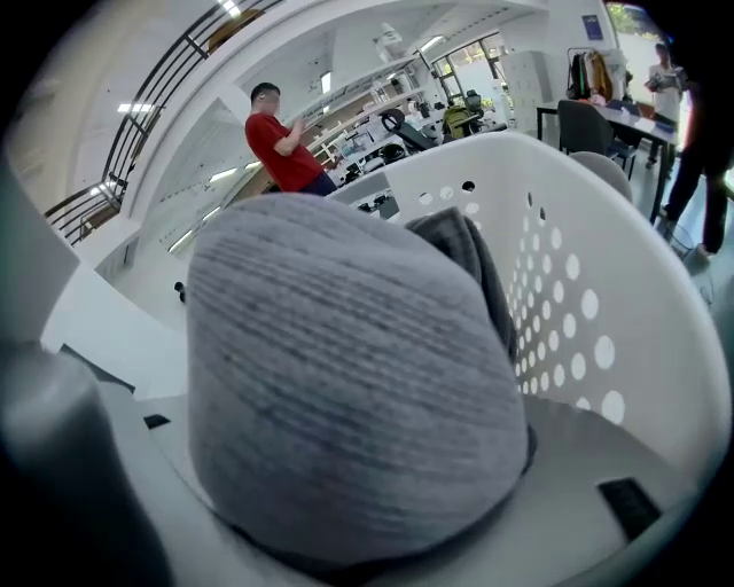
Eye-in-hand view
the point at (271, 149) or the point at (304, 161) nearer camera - the point at (271, 149)
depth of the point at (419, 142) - 0.919 meters
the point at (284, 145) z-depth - 0.856 meters
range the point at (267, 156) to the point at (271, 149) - 0.064 meters
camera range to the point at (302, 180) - 1.103 meters
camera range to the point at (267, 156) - 0.924 meters
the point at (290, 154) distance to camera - 0.934 meters
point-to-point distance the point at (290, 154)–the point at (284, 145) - 0.080 meters
